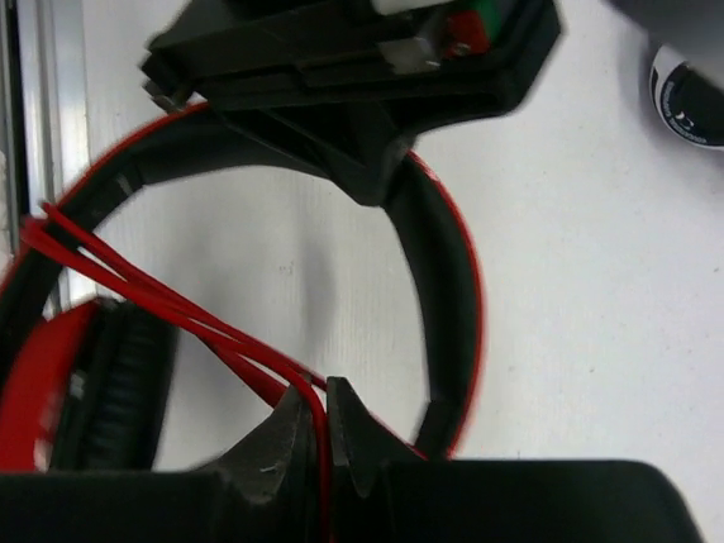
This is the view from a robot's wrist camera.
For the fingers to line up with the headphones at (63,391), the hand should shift 7.1cm to the left.
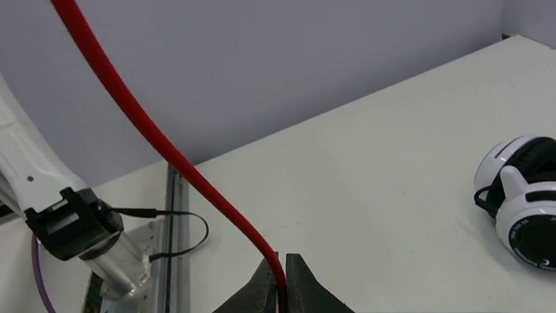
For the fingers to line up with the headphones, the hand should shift 22.9cm to the right.
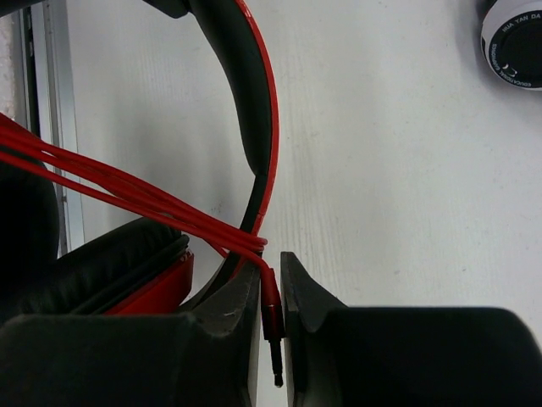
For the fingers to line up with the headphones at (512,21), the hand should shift 18.9cm to the right.
